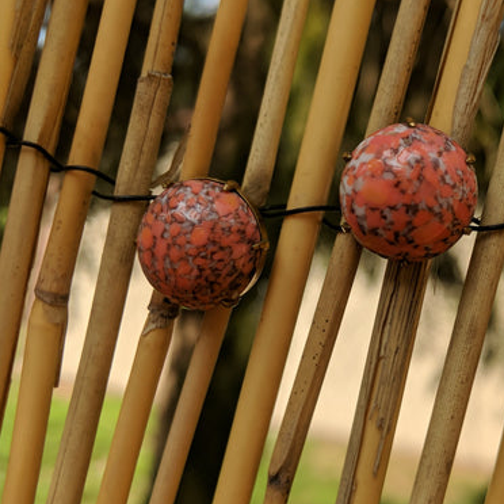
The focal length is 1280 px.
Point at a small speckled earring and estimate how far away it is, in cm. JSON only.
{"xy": [408, 191], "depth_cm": 14.3}
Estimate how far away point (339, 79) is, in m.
0.160
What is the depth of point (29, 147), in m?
0.170
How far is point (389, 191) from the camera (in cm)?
14.3
